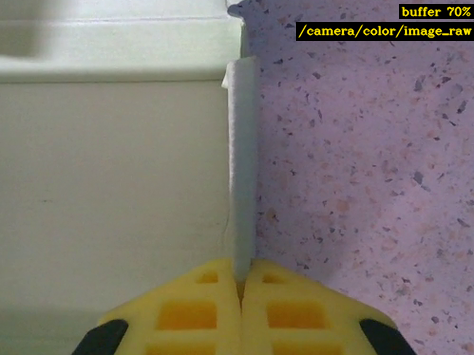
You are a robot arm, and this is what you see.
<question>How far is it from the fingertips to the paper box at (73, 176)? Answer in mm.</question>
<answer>72</answer>
